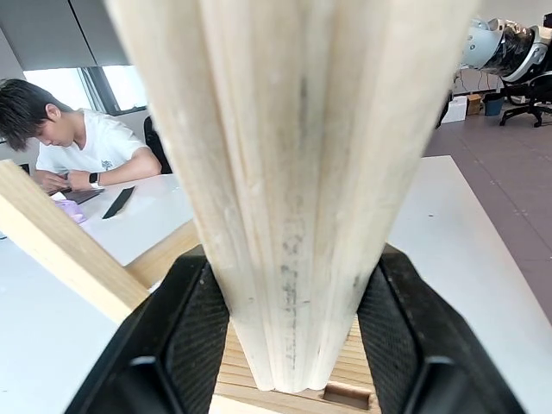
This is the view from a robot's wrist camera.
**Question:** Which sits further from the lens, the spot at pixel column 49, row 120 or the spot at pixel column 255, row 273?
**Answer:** The spot at pixel column 49, row 120 is further.

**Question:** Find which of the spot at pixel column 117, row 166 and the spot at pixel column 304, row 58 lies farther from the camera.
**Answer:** I think the spot at pixel column 117, row 166.

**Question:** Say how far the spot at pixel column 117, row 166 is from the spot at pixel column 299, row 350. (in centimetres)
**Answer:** They're about 126.1 centimeters apart.

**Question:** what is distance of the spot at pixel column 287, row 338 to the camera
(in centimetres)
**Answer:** The camera is 8.9 centimeters from the spot at pixel column 287, row 338.

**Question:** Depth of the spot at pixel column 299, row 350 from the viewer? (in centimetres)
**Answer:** Close to 9.7 centimeters.

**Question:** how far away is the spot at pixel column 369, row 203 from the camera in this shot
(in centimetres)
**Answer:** 5.5 centimeters from the camera.

